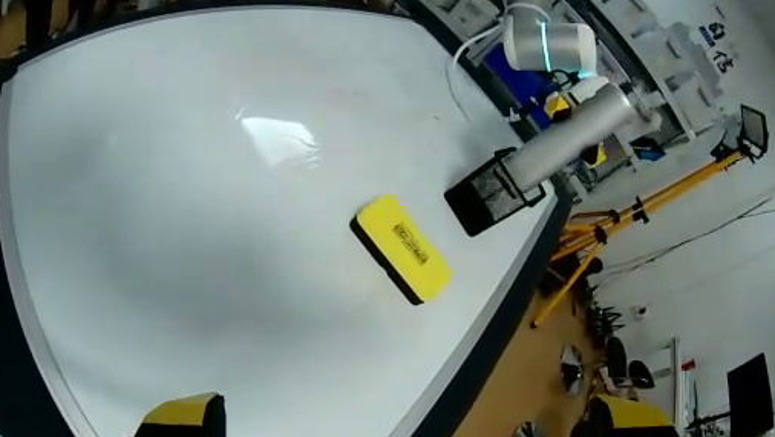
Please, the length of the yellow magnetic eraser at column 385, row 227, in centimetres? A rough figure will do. 11 cm
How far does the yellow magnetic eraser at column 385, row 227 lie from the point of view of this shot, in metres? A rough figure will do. 0.31 m
